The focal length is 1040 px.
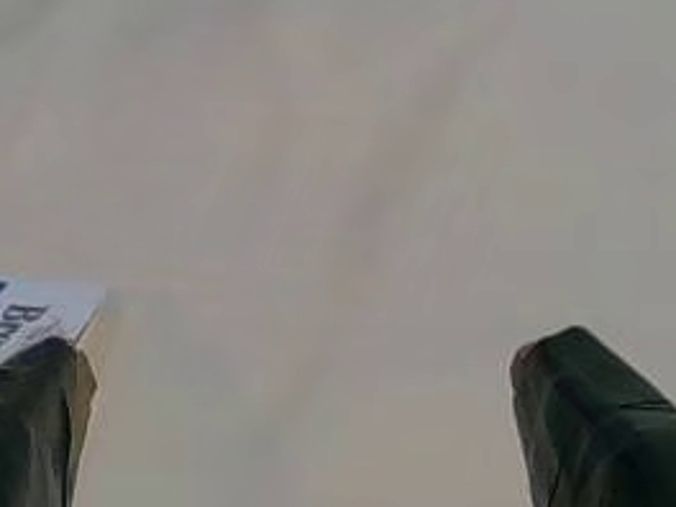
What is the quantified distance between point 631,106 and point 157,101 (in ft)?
0.616

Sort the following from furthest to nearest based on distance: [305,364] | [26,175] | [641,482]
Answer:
[26,175]
[305,364]
[641,482]

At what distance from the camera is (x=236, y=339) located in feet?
1.044

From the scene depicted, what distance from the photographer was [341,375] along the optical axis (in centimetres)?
30.7

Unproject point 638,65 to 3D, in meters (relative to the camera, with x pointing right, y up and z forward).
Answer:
(0.122, 0.078, 0.449)

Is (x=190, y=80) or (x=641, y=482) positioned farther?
(x=190, y=80)

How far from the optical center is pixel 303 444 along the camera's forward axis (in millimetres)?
285

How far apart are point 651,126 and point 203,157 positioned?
0.556 feet

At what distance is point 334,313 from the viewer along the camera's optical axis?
1.080ft

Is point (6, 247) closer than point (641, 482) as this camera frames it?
No

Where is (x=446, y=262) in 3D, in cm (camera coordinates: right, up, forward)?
(3.5, -0.3, 35.0)

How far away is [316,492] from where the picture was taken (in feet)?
0.891

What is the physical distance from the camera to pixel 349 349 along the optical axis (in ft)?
1.038

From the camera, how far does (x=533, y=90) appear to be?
435 millimetres

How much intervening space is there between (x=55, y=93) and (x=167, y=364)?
177 mm

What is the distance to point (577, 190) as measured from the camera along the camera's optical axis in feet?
1.253

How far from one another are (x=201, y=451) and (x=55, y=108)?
20.0 centimetres

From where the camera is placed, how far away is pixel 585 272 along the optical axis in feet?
1.135

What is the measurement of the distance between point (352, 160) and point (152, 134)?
8.1 cm

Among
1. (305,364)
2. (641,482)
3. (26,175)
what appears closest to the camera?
(641,482)

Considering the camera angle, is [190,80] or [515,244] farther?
[190,80]

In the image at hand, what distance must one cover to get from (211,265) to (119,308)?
0.036m

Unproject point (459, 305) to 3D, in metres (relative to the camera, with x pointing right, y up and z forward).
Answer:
(0.037, -0.016, 0.333)
